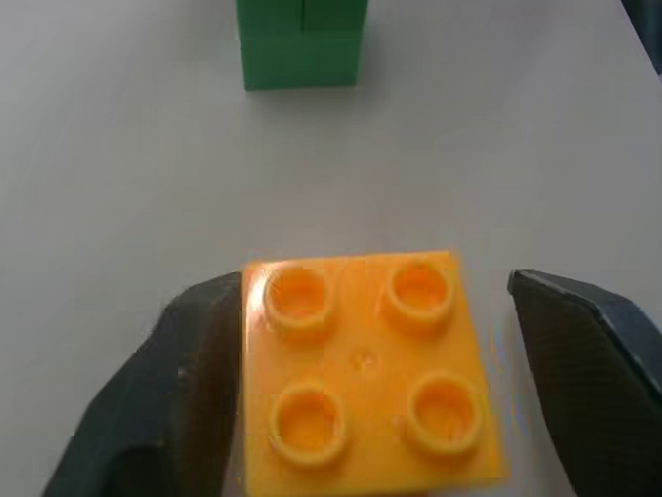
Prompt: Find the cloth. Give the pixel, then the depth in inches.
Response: I can't find the cloth in this picture.

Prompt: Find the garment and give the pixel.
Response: I can't spot any garment.

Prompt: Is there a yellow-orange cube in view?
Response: Yes.

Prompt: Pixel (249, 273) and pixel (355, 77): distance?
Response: Around 3.0 in.

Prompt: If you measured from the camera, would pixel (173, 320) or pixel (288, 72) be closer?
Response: Pixel (173, 320).

